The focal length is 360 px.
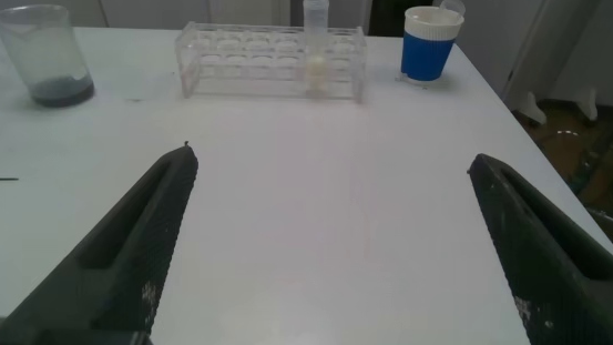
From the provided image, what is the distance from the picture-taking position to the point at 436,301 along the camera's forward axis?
0.872ft

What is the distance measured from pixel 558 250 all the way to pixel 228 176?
312mm

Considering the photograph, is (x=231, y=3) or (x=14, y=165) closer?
(x=14, y=165)

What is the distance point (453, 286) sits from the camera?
0.905 ft

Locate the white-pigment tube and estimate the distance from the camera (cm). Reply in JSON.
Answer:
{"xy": [315, 47], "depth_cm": 46.2}

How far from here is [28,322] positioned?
6.4cm

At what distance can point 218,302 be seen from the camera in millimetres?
261

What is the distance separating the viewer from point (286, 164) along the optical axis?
379 millimetres

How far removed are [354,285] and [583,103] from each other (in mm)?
2073

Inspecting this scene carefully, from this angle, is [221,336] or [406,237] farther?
[406,237]

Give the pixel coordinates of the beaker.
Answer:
(42,56)

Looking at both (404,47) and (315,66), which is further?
(404,47)

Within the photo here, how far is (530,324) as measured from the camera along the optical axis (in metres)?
0.085

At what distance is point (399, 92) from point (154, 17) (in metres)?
1.204

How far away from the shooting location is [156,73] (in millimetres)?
533

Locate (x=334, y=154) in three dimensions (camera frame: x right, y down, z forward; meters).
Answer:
(0.030, -0.019, 0.393)

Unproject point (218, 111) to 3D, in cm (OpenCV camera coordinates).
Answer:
(-11.1, -7.7, 45.5)

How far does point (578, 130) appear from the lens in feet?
5.549

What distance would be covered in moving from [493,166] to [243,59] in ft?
1.437
